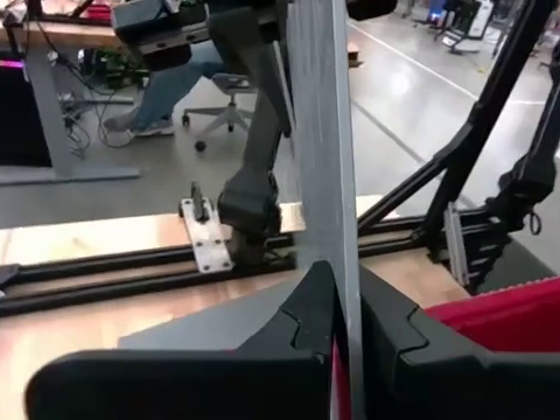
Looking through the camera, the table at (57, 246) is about 23.8 inches away.
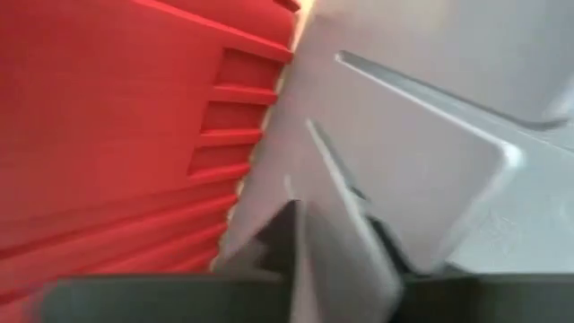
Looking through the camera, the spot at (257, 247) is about 2.7 inches away.
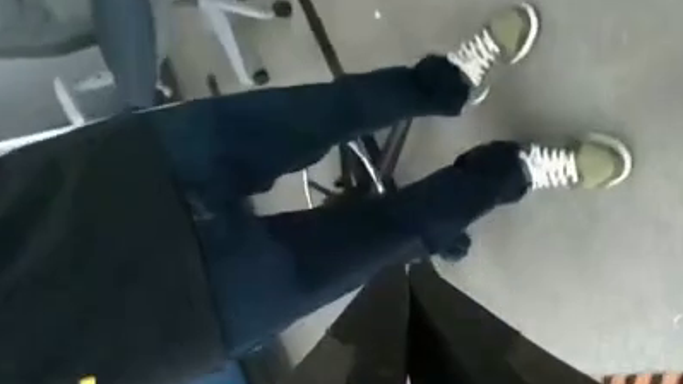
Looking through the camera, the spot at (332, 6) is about 66.2 inches away.
